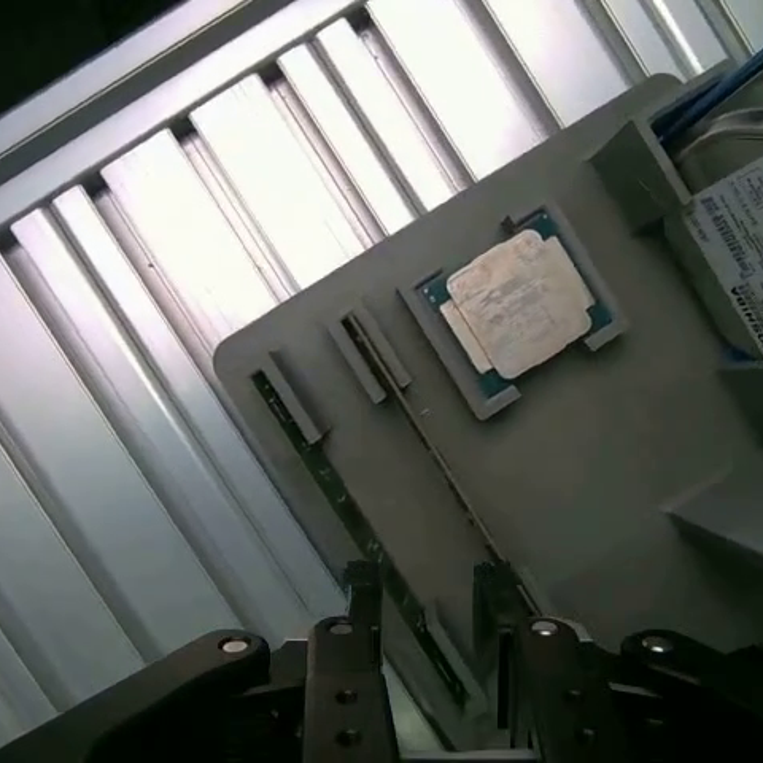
the on-screen vertical direction for getting the grey holder tray at pixel (603,461) to the square silver processor chip is up
to get centred horizontally in the frame, the grey holder tray at pixel (603,461) needs to go left.
